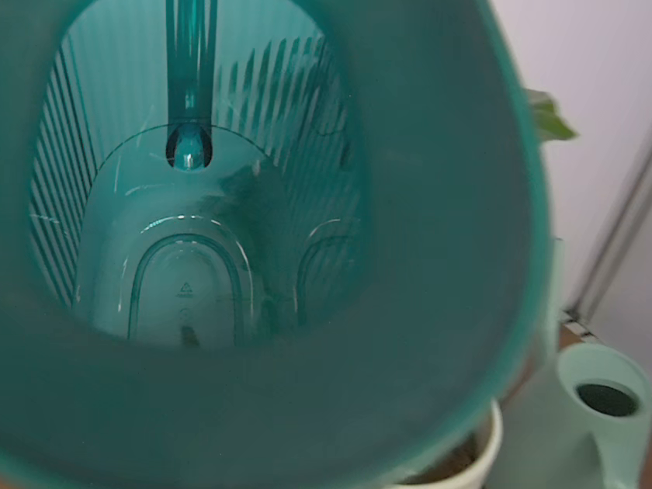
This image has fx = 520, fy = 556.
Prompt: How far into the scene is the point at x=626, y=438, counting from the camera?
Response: Around 0.584 metres.

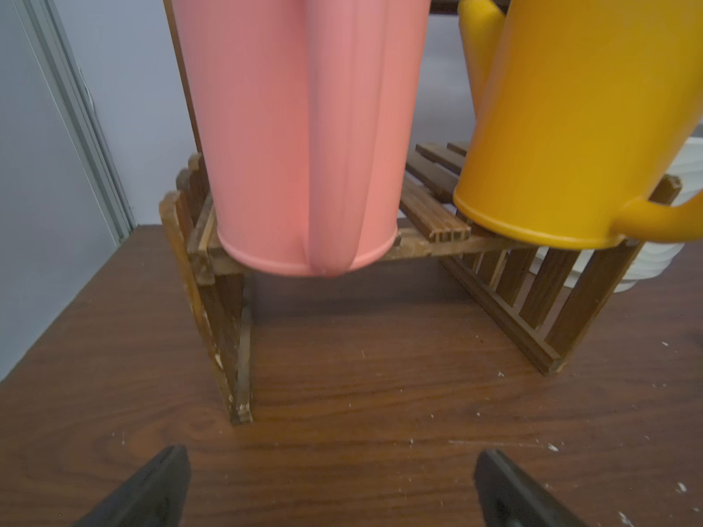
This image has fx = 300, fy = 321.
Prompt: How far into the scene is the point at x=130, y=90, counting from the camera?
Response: Around 0.444 metres.

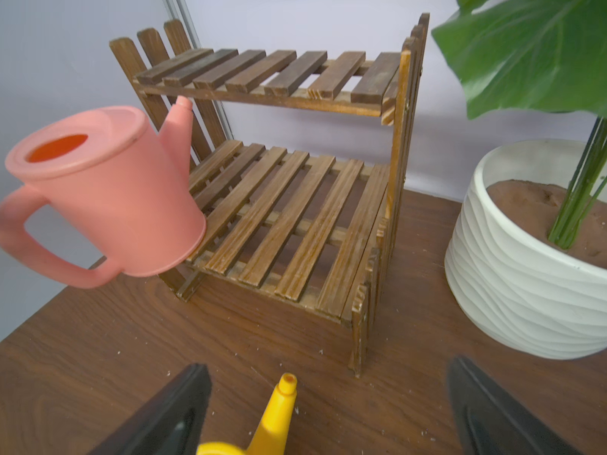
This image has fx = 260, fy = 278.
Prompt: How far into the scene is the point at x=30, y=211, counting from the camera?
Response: Around 0.198 metres.

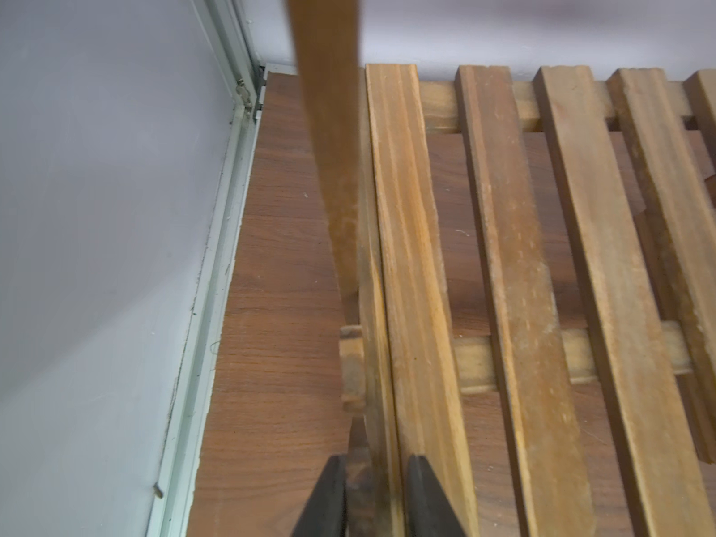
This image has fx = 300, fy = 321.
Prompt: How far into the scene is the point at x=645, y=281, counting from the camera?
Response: Around 0.106 metres.

